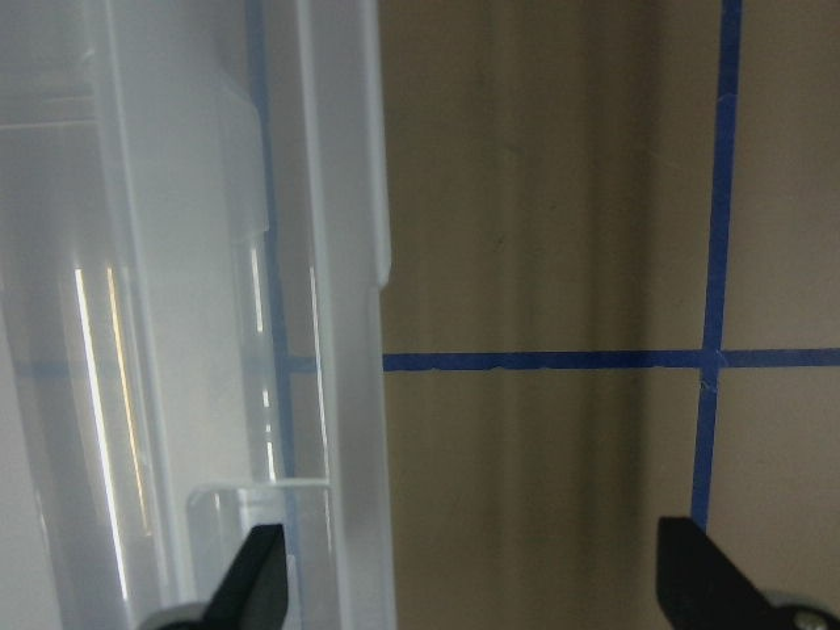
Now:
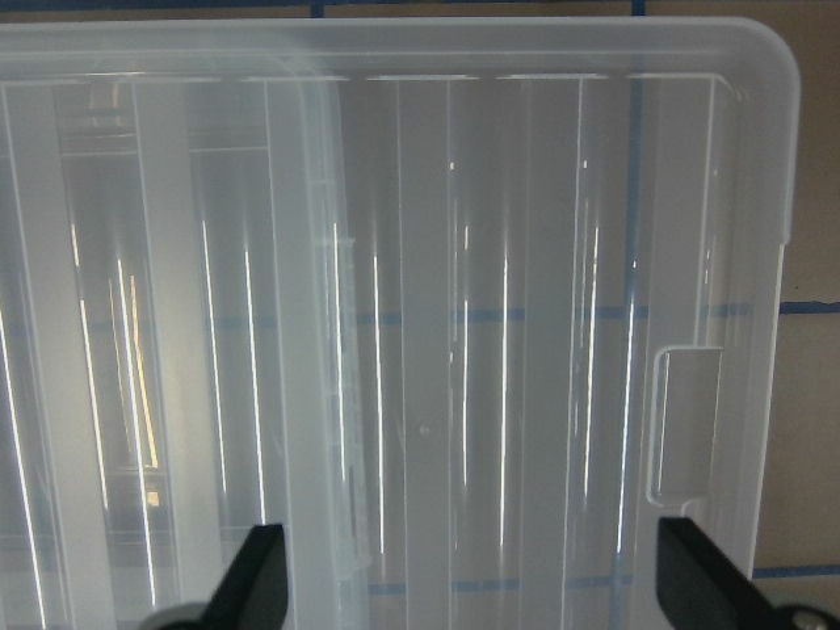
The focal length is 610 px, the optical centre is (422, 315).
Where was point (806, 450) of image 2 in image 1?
out of view
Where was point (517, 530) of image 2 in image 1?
out of view
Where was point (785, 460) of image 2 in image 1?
out of view
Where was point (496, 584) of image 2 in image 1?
out of view
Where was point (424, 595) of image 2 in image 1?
out of view
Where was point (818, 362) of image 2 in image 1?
out of view
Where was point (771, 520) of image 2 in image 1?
out of view
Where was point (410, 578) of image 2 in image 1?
out of view
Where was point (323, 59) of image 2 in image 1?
out of view
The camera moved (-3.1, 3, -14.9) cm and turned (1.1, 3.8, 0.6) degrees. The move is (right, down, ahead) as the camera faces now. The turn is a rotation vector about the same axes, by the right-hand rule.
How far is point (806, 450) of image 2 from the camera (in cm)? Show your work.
In image 1: out of view, so can't triangulate
Depth ≈ 51.5 cm
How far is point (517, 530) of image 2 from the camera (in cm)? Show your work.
In image 1: out of view, so can't triangulate
Depth ≈ 52.1 cm
